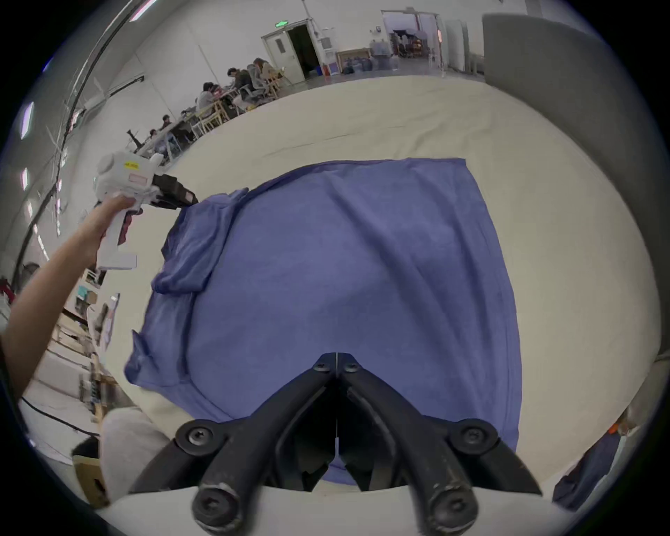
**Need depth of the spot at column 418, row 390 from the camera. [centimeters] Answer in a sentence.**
The camera is separated from the spot at column 418, row 390 by 13.4 cm.

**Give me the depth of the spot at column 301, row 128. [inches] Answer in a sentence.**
The distance from the camera to the spot at column 301, row 128 is 17.4 in.

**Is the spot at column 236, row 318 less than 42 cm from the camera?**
yes

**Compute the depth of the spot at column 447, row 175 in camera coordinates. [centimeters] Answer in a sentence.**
The depth of the spot at column 447, row 175 is 23.5 cm.

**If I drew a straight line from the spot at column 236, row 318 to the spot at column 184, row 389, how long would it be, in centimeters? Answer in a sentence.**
The spot at column 236, row 318 and the spot at column 184, row 389 sit about 13.0 cm from each other.

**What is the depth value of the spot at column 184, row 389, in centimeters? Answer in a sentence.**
Seen from the camera, the spot at column 184, row 389 lies at a depth of 17.4 cm.

